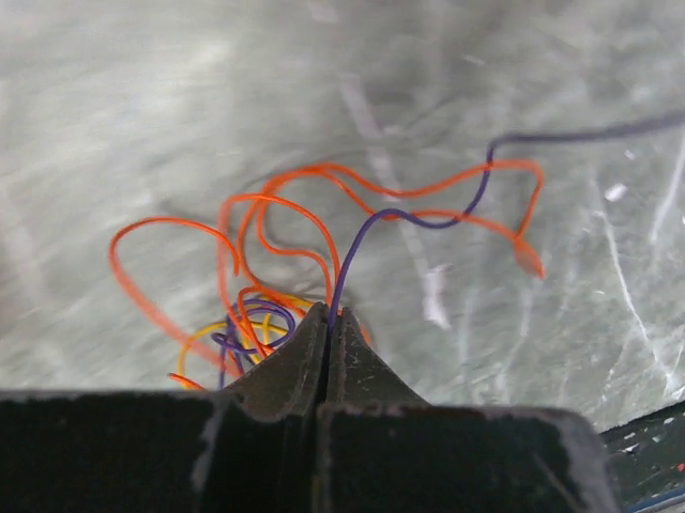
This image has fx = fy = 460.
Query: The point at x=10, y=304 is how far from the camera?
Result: roughly 180 millimetres
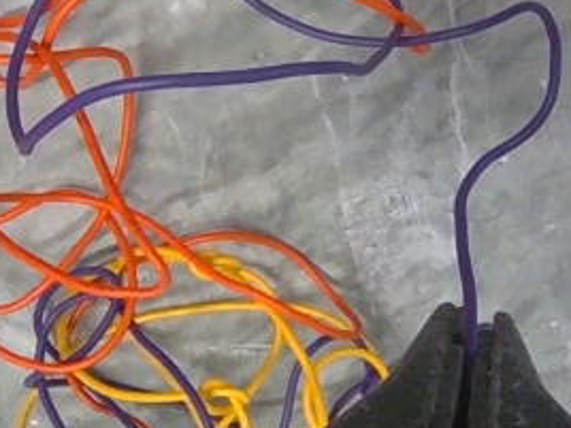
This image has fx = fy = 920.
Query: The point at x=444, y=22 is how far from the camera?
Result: roughly 199 millimetres
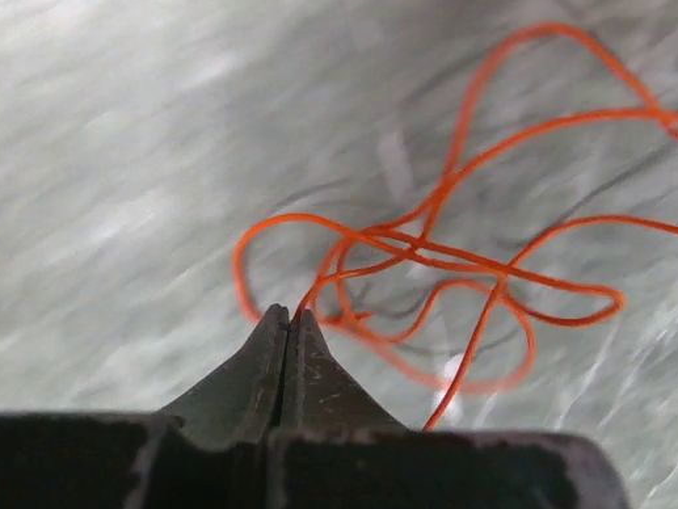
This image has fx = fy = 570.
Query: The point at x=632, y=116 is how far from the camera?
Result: roughly 146 millimetres
